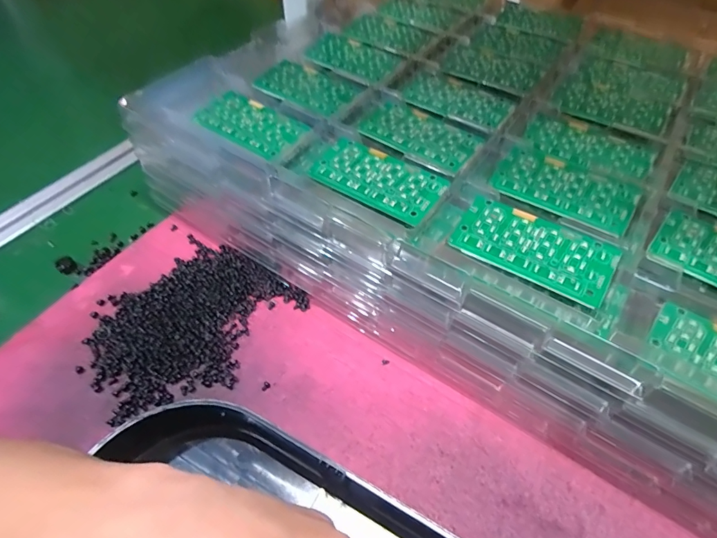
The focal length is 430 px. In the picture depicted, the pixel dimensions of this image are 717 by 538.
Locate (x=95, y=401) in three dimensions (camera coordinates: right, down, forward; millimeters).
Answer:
(-183, 92, 297)

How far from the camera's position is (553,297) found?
0.854 feet

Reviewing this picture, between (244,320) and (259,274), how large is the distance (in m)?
0.045

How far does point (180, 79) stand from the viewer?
1.211 feet

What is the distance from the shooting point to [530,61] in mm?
420

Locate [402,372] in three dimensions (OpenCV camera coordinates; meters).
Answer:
(0.033, 0.077, 0.316)

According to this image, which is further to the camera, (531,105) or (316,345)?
(531,105)

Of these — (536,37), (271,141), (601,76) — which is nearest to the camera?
(271,141)

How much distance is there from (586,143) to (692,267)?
125mm

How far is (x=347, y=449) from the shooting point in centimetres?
28.1

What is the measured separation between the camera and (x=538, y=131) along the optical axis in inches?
13.76

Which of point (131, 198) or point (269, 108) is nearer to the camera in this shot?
point (269, 108)

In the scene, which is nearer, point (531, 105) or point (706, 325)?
point (706, 325)

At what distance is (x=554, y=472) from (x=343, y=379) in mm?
150

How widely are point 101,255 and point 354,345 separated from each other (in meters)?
0.246

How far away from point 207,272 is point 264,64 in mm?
215

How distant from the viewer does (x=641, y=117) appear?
0.369 meters

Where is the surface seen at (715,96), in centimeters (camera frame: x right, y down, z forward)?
(32.8, -15.8, 39.0)

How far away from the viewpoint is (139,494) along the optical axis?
0.171 m

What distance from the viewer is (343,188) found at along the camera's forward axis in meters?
0.303

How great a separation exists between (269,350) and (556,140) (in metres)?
0.282

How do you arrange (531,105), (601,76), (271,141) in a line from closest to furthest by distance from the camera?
1. (271,141)
2. (531,105)
3. (601,76)

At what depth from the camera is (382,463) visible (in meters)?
0.275
